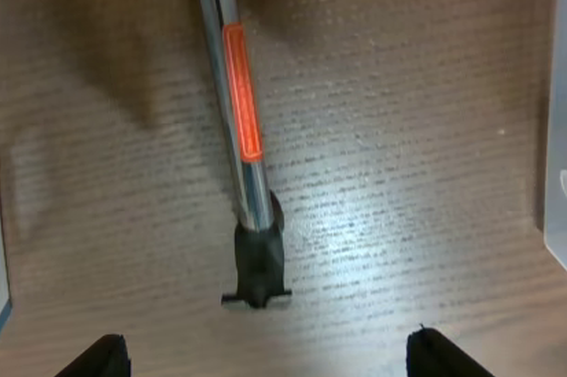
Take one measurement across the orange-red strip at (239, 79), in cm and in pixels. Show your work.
Physical size ≈ 3.4 cm
Edge pixels: (230, 23), (253, 160)
Size in the image = √((253 - 230)² + (160 - 23)²) = 139 px
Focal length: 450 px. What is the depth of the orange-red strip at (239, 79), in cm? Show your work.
Depth = focal length · physical size / size in the image = 450 · 3.4 / 139 = 11.0 cm
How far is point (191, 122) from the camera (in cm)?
14.8
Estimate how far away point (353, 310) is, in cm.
19.5
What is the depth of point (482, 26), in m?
0.14
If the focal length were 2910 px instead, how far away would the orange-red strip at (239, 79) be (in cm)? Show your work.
Depth = focal length · physical size / size in the image = 2910 · 3.4 / 139 = 71.2 cm
